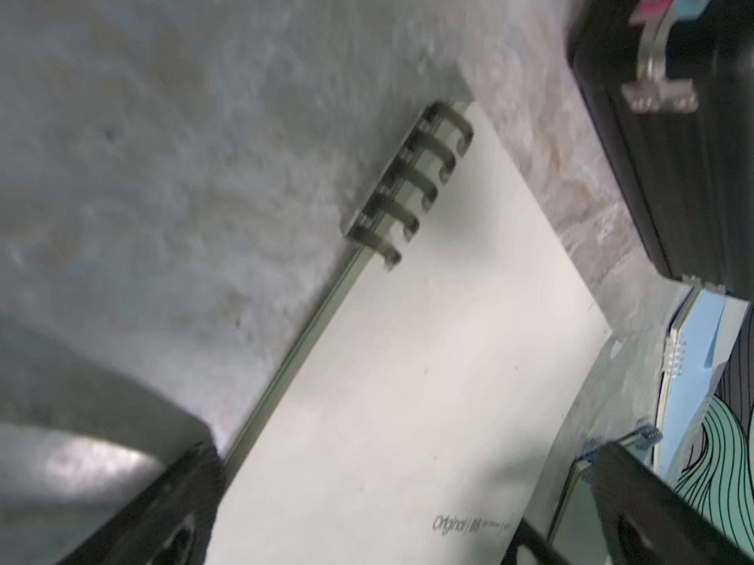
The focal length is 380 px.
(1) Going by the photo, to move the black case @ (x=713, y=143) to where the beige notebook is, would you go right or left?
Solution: left
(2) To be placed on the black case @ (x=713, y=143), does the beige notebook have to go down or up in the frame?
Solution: up
